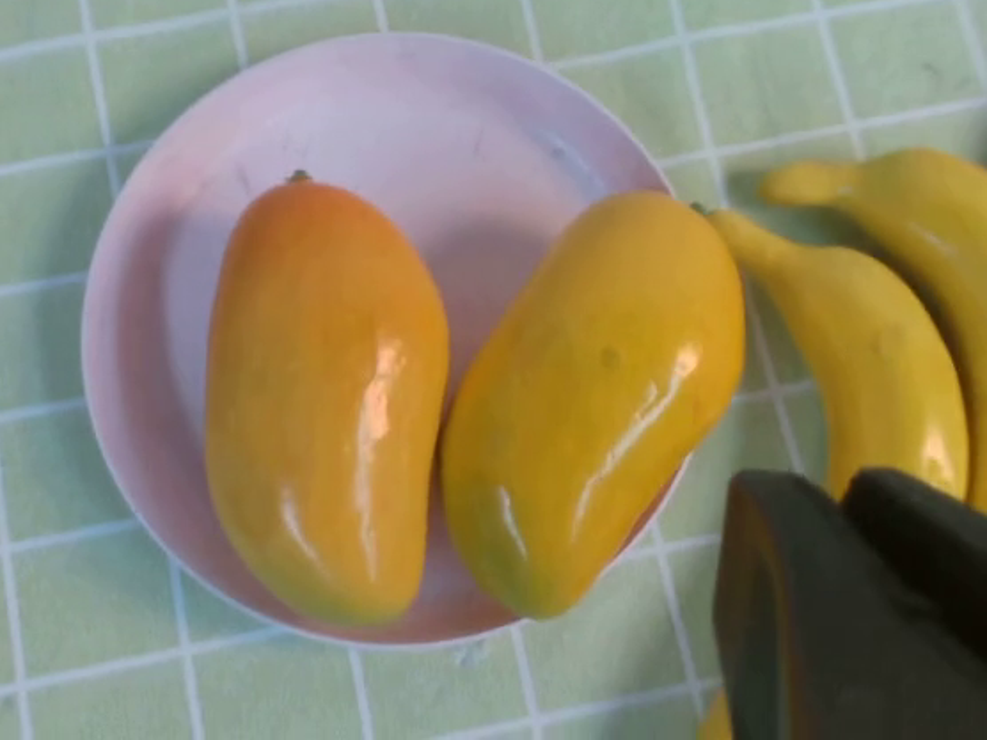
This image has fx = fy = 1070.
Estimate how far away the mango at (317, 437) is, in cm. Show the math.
True span: about 11.1 cm
Endpoints: (296, 609), (348, 192)
Span in the image = sqrt((348 - 296)^2 + (609 - 192)^2) = 420 px
Depth = focal length * true span / span in the image = 1070 * 11.1 / 420 = 28.3 cm
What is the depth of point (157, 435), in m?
0.321
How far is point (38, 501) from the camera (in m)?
0.323
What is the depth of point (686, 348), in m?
0.269
